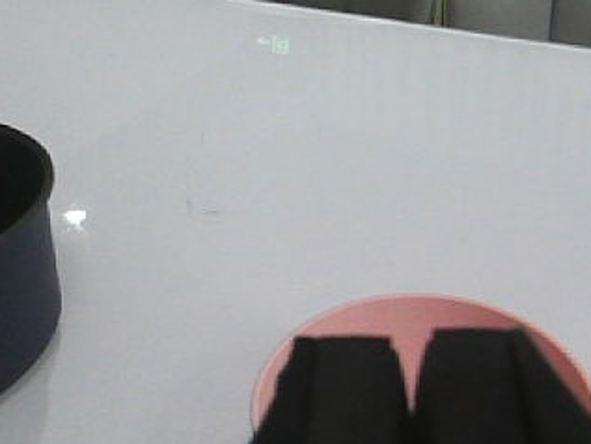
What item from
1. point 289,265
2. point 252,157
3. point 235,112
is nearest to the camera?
point 289,265

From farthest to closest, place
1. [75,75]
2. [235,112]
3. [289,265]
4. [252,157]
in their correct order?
[75,75]
[235,112]
[252,157]
[289,265]

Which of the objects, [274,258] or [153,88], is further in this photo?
[153,88]

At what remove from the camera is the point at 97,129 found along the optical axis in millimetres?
704

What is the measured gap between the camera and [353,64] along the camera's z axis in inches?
31.90

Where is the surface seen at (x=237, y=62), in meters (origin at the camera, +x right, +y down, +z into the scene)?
(-0.052, -0.142, 0.817)

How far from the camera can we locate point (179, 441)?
43.2 centimetres

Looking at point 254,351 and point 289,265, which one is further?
point 289,265

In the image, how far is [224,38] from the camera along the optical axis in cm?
86.7

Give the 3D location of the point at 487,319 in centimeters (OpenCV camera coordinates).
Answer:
(8.9, 4.6, 42.1)

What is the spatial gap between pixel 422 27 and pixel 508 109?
0.197 meters

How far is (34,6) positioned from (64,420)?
1.977ft

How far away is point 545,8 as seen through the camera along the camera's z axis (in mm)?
1088

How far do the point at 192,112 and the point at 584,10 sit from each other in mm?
591

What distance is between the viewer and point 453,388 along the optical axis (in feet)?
0.345

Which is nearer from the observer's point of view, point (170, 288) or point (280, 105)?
point (170, 288)

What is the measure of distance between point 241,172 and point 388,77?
0.205 m

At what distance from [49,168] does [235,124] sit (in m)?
0.266

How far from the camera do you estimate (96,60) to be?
82.0cm

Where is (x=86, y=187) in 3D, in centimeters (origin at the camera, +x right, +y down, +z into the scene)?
(-13.8, -2.4, 62.9)

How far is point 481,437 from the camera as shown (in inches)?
3.80

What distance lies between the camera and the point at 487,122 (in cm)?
70.7

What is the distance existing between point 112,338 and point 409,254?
0.578 feet
